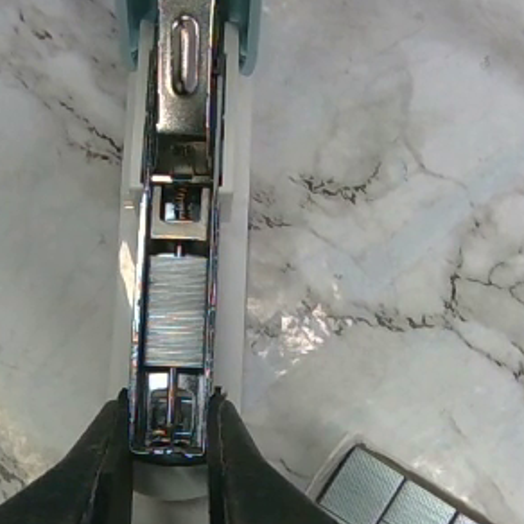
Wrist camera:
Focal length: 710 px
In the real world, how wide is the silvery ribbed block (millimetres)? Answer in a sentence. The physical width of the silvery ribbed block comes out to 12 mm.
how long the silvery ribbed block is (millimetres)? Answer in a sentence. The true length of the silvery ribbed block, not its pixel size, is 22 mm.
